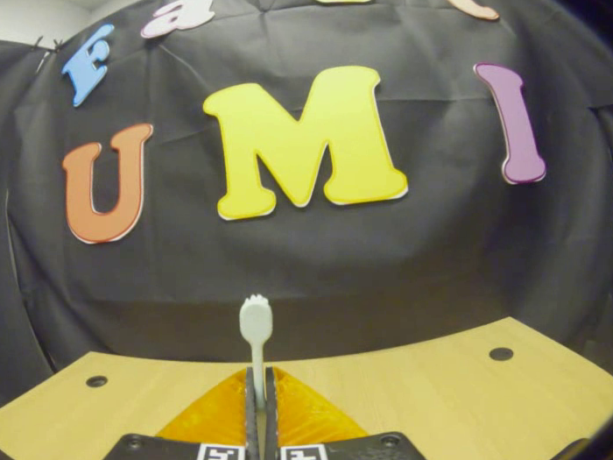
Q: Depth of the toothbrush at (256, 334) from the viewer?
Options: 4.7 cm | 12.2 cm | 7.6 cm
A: 12.2 cm
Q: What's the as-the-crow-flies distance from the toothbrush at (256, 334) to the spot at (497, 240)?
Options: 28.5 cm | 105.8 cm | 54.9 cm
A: 54.9 cm
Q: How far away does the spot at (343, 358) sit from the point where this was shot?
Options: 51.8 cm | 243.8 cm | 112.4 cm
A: 51.8 cm
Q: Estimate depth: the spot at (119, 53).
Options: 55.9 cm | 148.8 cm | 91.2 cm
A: 55.9 cm
